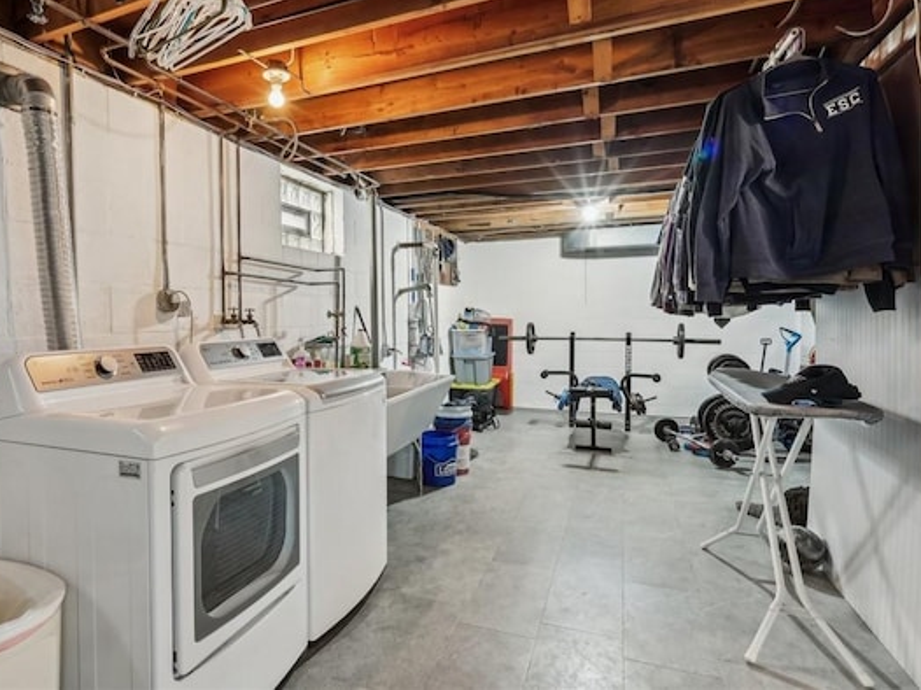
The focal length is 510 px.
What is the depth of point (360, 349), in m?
3.771
